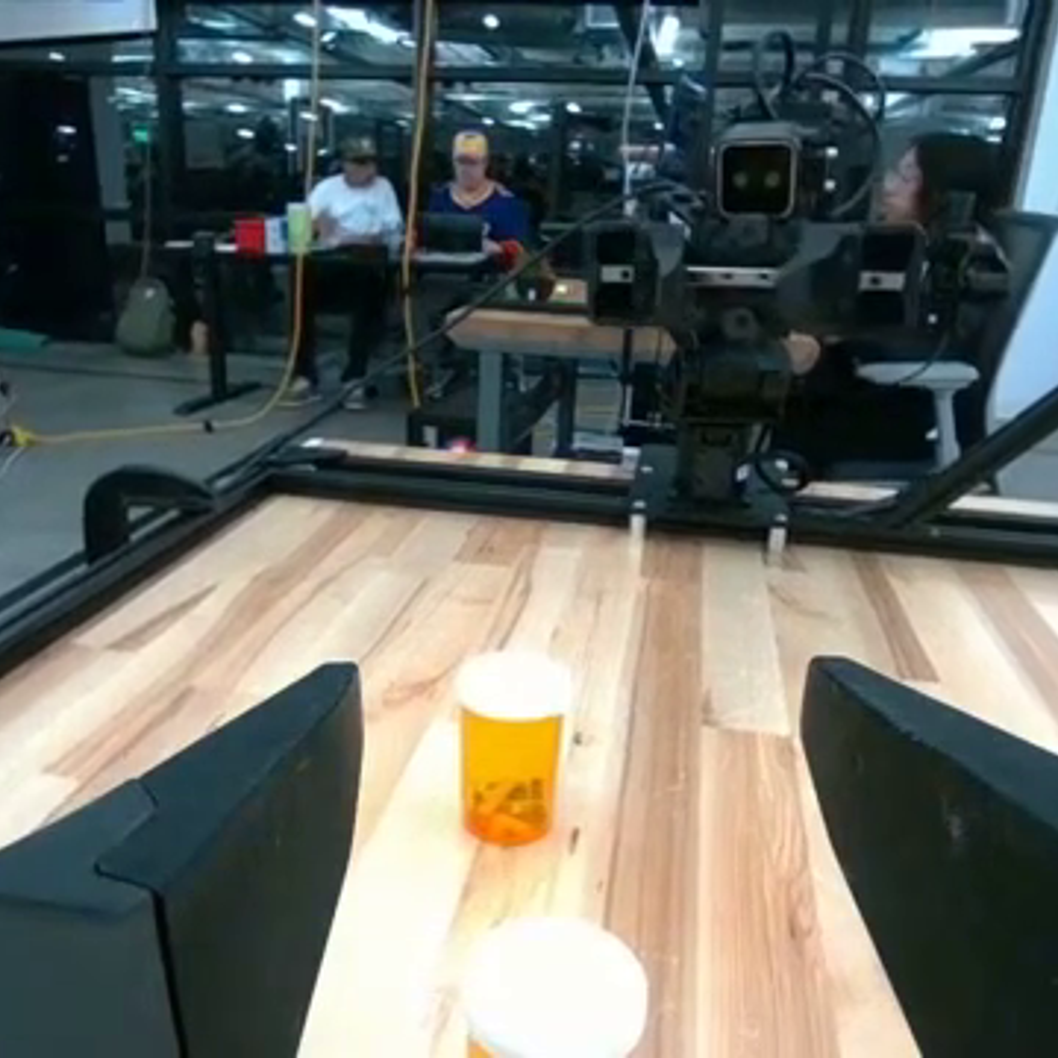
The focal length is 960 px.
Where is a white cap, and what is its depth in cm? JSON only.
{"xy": [553, 985], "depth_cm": 23.0}
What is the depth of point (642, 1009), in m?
0.224
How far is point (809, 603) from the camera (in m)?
0.642
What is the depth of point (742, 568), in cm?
69.7
